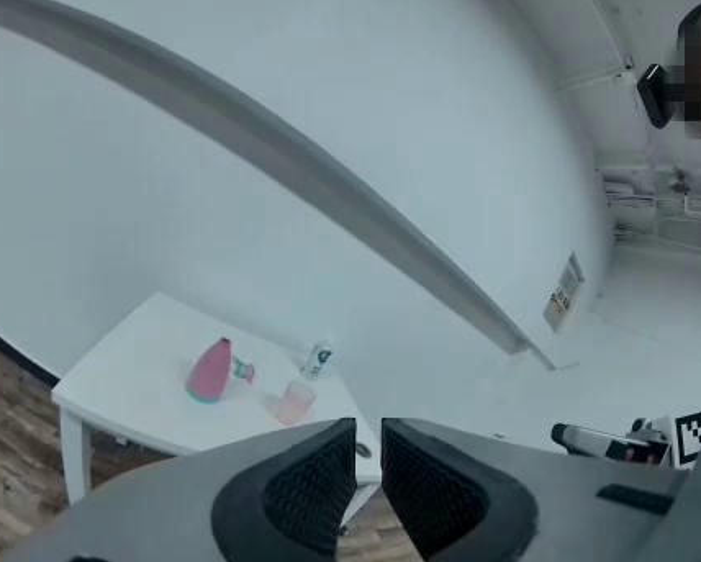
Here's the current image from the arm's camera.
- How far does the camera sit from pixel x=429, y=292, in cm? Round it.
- It's 124 cm away.
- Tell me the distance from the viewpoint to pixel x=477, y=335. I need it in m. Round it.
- About 1.44 m from the camera.
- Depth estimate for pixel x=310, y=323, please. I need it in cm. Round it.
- I'd estimate 107 cm.
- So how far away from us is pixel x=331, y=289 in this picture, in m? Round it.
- It's roughly 1.08 m from the lens.
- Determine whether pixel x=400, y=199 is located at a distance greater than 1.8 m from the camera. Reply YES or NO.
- NO
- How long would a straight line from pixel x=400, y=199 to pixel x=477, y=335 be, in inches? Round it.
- I get 41 in.
